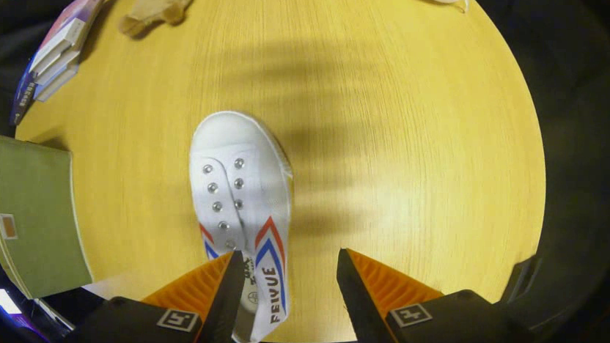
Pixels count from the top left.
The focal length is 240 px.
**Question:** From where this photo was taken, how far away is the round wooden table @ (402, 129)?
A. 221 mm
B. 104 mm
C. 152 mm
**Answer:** A.

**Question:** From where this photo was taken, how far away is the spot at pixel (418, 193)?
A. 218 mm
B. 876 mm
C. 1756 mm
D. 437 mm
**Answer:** A.

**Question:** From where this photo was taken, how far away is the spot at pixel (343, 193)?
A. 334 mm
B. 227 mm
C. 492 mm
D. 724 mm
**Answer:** B.

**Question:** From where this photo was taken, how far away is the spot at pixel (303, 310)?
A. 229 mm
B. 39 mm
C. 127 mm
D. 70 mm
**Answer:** A.

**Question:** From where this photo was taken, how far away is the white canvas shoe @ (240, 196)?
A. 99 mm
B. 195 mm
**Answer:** B.

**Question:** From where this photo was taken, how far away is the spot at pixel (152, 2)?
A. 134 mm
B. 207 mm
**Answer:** B.

